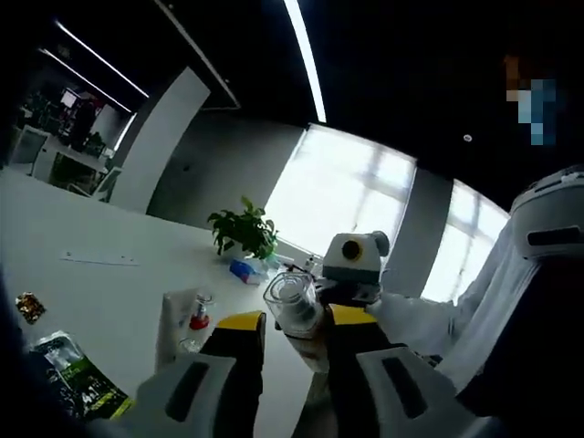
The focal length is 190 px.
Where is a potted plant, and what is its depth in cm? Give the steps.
Location: (244, 233)
Edge pixels: (218, 247), (264, 221)
Size in pixels = sqrt((264 - 218)**2 + (247 - 221)**2) = 53 px
True size ~ 29.2 cm
Distance = focal length * true size / size in pixels = 190 * 29.2 / 53 = 104.7 cm
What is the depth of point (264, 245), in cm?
105.0
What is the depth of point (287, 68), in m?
2.112
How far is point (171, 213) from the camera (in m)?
2.967
